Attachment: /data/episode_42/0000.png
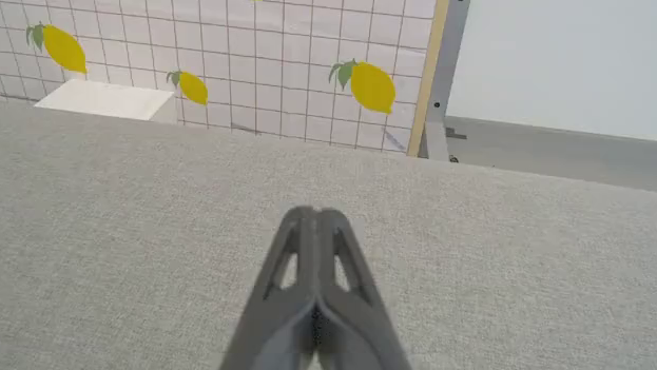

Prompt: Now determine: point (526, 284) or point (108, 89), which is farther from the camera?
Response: Point (108, 89) is further away.

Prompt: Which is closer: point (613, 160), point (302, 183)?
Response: The nearer one is point (302, 183).

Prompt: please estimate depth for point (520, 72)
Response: 1078 millimetres.

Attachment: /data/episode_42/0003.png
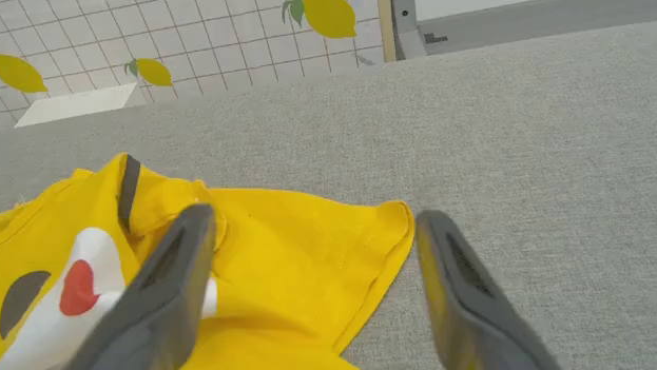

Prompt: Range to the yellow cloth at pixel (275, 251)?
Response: 242 millimetres from the camera.

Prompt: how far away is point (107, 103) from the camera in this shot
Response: It's roughly 909 millimetres from the lens.

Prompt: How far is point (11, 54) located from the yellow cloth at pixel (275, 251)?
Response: About 914 millimetres apart.

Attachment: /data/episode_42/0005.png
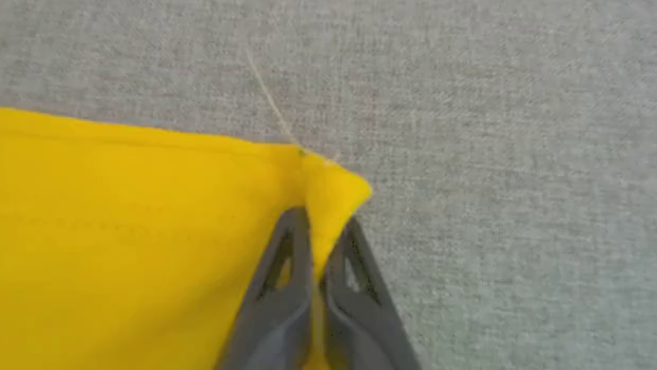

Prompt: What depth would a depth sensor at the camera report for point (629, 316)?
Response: It's 133 millimetres away.

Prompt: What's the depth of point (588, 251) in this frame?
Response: Estimated at 136 millimetres.

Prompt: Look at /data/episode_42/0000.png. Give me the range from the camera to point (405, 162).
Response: Depth: 437 millimetres.

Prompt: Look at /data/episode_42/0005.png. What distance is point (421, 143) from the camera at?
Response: Approximately 121 millimetres.

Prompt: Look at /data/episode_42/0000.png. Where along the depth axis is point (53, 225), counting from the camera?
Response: Looks like 321 millimetres.

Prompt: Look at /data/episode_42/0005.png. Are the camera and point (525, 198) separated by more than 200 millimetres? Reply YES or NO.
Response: NO

